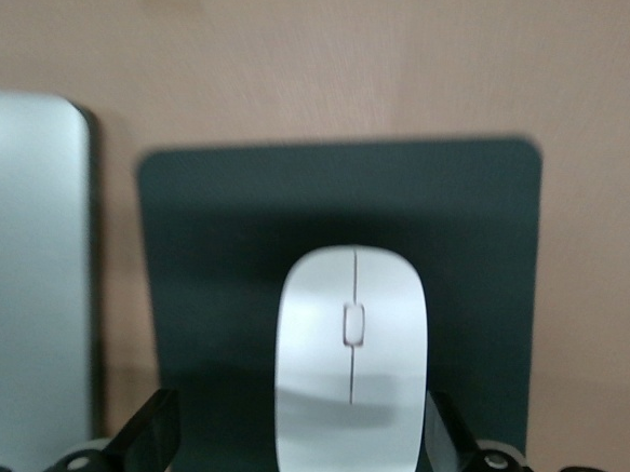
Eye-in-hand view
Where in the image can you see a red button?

Red button not found

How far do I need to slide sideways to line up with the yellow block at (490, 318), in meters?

Not in frame

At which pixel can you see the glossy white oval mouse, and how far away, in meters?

(351, 367), 0.169 metres

